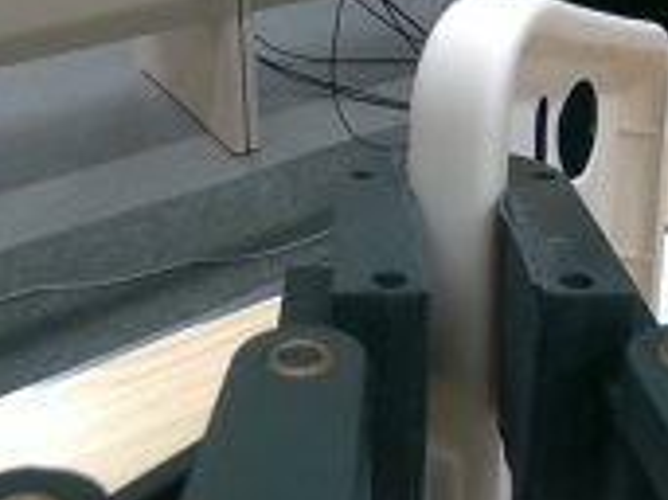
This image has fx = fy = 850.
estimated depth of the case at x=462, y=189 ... 9.7 cm.
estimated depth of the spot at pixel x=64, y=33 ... 139.4 cm.
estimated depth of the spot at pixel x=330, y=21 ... 172.8 cm.
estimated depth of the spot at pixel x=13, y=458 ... 39.5 cm.
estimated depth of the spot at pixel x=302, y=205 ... 160.2 cm.
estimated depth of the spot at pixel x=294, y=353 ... 7.6 cm.
